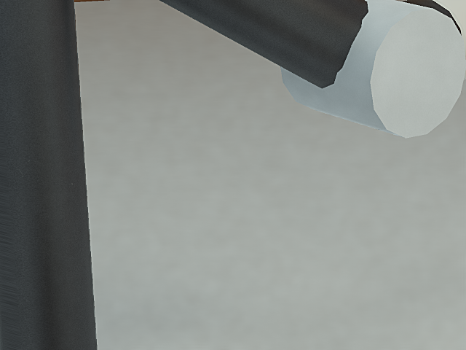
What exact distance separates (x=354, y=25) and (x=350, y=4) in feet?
0.050

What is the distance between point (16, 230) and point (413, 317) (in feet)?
2.420

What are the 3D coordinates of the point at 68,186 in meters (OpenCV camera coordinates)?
(-0.106, 0.007, 1.079)

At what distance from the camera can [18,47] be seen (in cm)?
103.8

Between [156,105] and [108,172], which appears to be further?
[156,105]

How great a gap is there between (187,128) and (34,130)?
4.669 feet

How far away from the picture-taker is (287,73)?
1.166 m

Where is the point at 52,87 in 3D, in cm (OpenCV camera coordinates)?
(-11.4, -5.5, 105.3)

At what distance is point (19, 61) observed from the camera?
1.041 meters

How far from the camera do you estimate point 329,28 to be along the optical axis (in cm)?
110.3

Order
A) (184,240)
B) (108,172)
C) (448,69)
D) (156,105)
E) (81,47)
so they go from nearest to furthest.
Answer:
(448,69) → (184,240) → (108,172) → (156,105) → (81,47)

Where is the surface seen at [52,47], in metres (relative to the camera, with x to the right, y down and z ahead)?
(-0.113, -0.080, 1.046)

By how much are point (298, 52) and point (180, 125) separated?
1392mm

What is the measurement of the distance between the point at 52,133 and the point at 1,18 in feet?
0.264

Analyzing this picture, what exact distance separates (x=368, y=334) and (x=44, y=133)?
0.698 metres

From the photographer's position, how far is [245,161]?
230.7 centimetres

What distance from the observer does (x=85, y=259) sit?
1.106m

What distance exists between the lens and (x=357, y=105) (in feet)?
3.663

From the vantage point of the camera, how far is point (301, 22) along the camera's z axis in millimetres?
1095

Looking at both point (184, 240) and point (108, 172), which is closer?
point (184, 240)

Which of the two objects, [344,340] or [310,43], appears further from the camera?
[344,340]

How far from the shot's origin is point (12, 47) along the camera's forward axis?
1039mm

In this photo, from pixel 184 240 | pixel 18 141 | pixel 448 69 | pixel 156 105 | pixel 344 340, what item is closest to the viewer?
pixel 18 141
